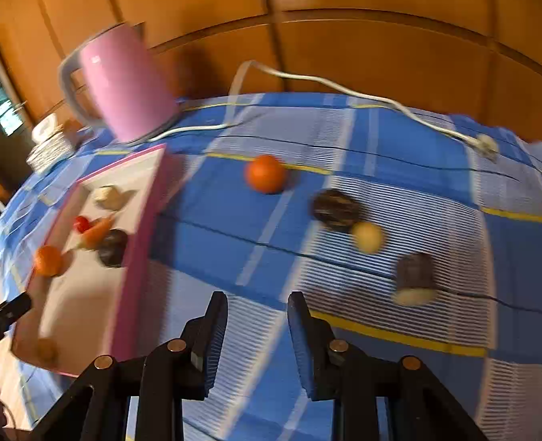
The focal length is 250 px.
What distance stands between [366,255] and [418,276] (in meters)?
0.056

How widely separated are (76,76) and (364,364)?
3.383ft

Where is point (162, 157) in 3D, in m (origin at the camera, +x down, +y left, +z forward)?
(-0.083, 0.139, 0.290)

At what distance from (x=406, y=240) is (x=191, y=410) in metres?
0.214

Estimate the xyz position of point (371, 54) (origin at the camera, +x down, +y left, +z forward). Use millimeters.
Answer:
(-278, -171, 319)

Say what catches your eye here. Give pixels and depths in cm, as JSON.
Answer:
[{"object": "yellow fruit", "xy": [368, 236], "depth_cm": 17.8}, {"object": "dark fruit", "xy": [335, 204], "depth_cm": 19.7}, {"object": "tray", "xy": [142, 233], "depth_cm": 21.2}]

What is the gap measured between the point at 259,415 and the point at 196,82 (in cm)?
58.8

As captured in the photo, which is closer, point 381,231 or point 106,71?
point 381,231

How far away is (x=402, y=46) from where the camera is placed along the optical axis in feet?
0.933

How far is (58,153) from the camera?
0.522 m

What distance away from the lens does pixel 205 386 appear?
0.062 metres

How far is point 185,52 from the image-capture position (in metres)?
0.426

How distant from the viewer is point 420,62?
289 mm

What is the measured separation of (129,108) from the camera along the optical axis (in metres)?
0.350

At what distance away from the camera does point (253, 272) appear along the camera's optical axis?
19.6 centimetres

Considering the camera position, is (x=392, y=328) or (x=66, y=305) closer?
(x=392, y=328)

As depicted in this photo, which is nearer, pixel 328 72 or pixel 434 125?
pixel 434 125

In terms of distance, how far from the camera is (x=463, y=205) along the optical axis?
20.1 cm
